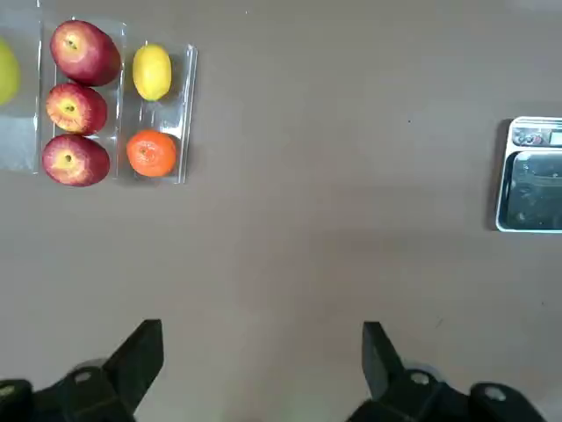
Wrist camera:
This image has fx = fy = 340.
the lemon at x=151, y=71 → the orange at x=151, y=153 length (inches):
5
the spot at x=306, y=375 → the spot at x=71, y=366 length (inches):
19
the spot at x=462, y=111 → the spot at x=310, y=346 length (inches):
21
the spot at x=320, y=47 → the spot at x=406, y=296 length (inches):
19
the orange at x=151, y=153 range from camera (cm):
52
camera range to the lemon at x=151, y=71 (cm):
50
